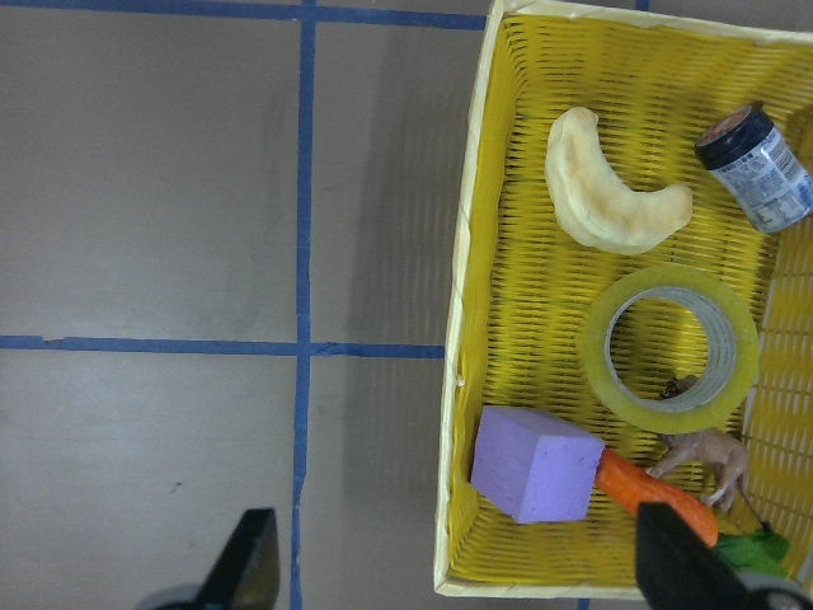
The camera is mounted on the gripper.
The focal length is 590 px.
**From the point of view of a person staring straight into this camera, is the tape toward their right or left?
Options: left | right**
left

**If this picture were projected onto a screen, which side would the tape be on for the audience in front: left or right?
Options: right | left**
right

